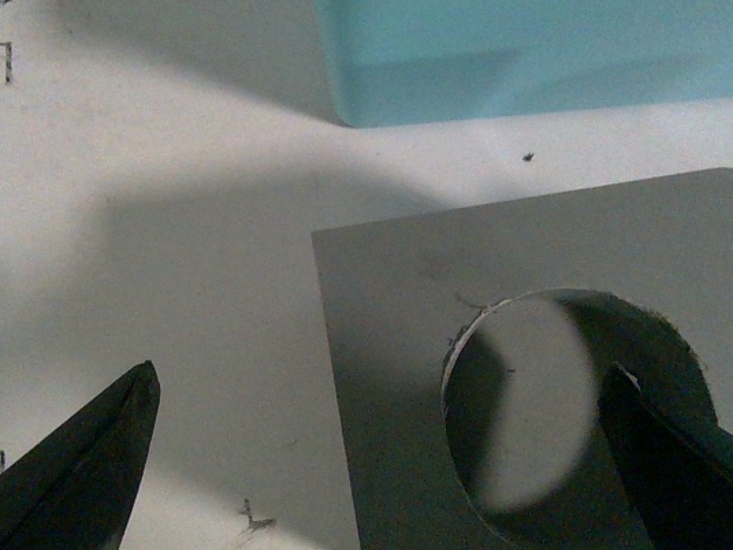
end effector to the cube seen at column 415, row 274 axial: 1.5 centimeters
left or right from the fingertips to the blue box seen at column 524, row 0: right
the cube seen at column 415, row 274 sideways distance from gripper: right: 1.1 centimeters
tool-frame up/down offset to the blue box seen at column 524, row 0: up: 5.7 centimeters
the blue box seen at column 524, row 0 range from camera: 12.8 centimeters
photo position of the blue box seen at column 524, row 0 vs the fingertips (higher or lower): higher
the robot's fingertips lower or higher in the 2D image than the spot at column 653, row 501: higher
